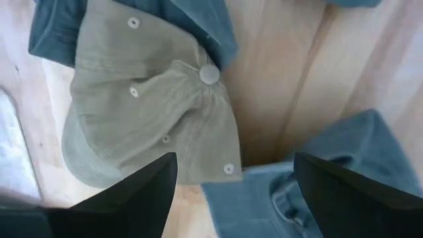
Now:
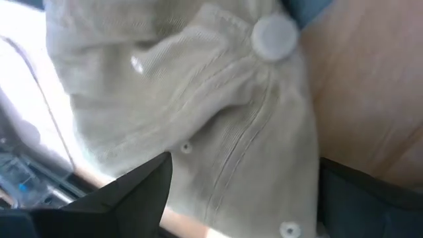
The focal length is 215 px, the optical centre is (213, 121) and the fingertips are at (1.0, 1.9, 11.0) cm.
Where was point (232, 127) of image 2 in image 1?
[195, 119]
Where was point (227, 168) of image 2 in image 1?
[193, 142]
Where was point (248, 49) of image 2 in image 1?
[198, 80]
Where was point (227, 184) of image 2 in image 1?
[193, 151]
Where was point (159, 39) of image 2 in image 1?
[149, 77]
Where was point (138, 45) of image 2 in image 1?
[134, 81]
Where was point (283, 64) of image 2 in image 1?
[215, 86]
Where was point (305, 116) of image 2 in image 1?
[228, 110]
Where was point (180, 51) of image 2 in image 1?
[162, 83]
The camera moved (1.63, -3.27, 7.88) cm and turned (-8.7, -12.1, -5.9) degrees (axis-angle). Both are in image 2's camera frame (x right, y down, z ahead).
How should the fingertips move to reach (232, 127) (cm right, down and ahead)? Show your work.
In image 1: (195, 119)
Lens distortion: small
Corrected for the turn = (195, 119) rotated by (8.7, 12.1, 5.9) degrees = (243, 86)
Parallax in y = 86 − 127 = -41 px
Pixels from centre = 86 − 121 = -35 px
Depth = (focal length × move down − pixels from centre × move ahead) / parallax = (215 × (-3.27) − (-35) × 7.88) / (-41) = (-703.05 − (-275.8)) / (-41) = -427.25 / (-41) = 10.4 cm
Right of the camera = (x − centre x) × depth / focal length = (232 − 213) × 10.4 / 215 = 0.9 cm
Down from the camera = (y − centre y) × depth / focal length = (127 − 121) × 10.4 / 215 = 0.3 cm
From the fingertips = (right, down, depth) − fingertips = (0.9, 0.3, 10.4) − (1.0, 1.9, 11.0) = (-0.1, -1.6, -0.6) cm
Between the fingers? maybe
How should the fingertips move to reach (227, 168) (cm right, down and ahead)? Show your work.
In image 1: (193, 142)
Lens distortion: small
Corrected for the turn = (193, 142) rotated by (8.7, 12.1, 5.9) degrees = (238, 109)
Parallax in y = 109 − 168 = -59 px
Pixels from centre = 109 − 121 = -12 px
Depth = (focal length × move down − pixels from centre × move ahead) / parallax = (215 × (-3.27) − (-12) × 7.88) / (-59) = (-703.05 − (-94.56)) / (-59) = -608.49 / (-59) = 10.3 cm
Right of the camera = (x − centre x) × depth / focal length = (227 − 213) × 10.3 / 215 = 0.7 cm
Down from the camera = (y − centre y) × depth / focal length = (168 − 121) × 10.3 / 215 = 2.3 cm
From the fingertips = (right, down, depth) − fingertips = (0.7, 2.3, 10.3) − (1.0, 1.9, 11.0) = (-0.3, 0.4, -0.7) cm
Between the fingers? yes
